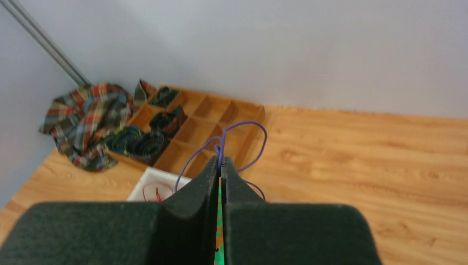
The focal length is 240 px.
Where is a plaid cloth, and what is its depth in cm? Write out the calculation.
Location: (90, 112)
Edges: (72, 162), (97, 84)
Apparent size = sqrt((97 - 72)**2 + (162 - 84)**2) = 82 px
Actual size ~ 26.2 cm
Distance = focal length * actual size / apparent size = 240 * 26.2 / 82 = 76.7 cm
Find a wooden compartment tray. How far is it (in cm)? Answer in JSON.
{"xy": [213, 111], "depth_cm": 68.2}
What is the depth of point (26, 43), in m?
0.71
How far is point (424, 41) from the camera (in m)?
0.41
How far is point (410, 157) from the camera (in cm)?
47.6
